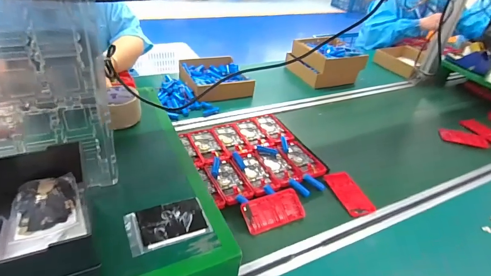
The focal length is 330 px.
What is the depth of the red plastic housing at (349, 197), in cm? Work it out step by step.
Endpoints: (332, 173), (366, 215)
True size: about 11.7 cm
Size in pixels = sqrt((366 - 332)^2 + (215 - 173)^2) = 54 px
Distance from the camera = focal length * true size / size in pixels = 330 * 11.7 / 54 = 71.5 cm
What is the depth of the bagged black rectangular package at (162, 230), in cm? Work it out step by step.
Endpoints: (127, 237), (204, 211)
True size: about 11.7 cm
Size in pixels = sqrt((204 - 127)^2 + (237 - 211)^2) = 81 px
Distance from the camera = focal length * true size / size in pixels = 330 * 11.7 / 81 = 47.7 cm
